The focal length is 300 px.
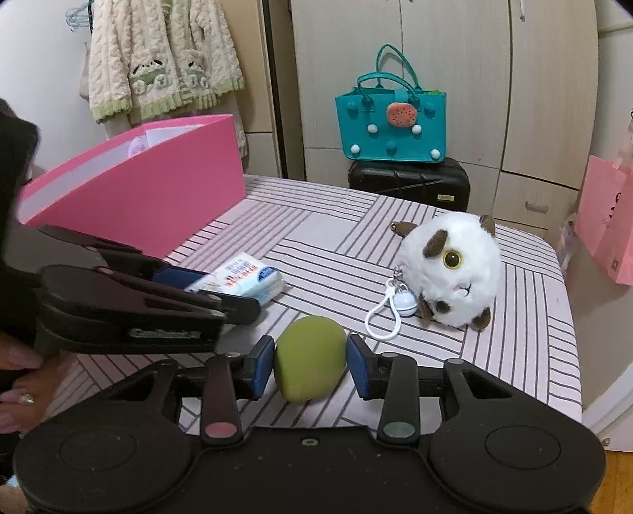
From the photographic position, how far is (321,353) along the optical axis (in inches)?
5.26

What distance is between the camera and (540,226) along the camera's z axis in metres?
0.898

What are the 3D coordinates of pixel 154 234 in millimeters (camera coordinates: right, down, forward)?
(-154, -23, 258)

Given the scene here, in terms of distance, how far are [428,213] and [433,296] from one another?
17.8 centimetres

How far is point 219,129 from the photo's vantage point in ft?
0.979

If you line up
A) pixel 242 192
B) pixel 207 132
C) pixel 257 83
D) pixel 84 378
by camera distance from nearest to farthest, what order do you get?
pixel 84 378
pixel 207 132
pixel 242 192
pixel 257 83

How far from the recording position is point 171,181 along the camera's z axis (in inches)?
10.28

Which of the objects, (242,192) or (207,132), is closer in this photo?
(207,132)

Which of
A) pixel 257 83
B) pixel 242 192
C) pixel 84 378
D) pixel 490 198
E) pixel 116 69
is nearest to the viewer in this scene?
pixel 84 378

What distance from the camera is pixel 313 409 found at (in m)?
0.151

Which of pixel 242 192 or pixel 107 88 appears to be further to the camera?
pixel 107 88

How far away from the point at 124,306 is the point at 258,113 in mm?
1211

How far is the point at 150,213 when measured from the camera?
24.8cm

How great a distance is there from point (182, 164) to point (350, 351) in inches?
9.55

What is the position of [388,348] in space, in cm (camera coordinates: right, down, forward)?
(4.6, 5.8, 18.2)

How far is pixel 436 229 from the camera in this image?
16.8 cm

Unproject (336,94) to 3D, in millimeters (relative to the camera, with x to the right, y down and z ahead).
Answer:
(69, -538, 891)

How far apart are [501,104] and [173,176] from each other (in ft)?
3.118

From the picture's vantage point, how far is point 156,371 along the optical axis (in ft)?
0.250

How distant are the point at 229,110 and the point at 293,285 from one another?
1093 mm

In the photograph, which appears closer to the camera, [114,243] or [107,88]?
[114,243]

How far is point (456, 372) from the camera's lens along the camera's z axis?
0.079 meters

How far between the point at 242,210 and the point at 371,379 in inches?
11.42
